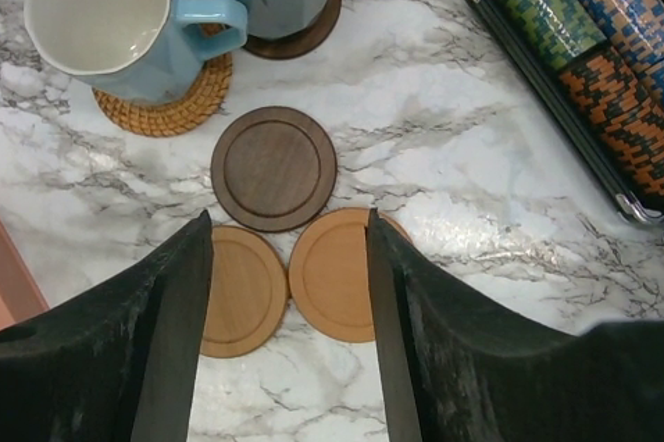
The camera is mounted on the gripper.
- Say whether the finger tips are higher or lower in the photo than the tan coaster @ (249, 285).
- Higher
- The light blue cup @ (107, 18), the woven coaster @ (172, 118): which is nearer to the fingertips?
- The light blue cup
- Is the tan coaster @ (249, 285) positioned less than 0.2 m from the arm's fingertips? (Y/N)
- N
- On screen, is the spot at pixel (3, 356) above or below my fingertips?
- Below
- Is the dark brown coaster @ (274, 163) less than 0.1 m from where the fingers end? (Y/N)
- N
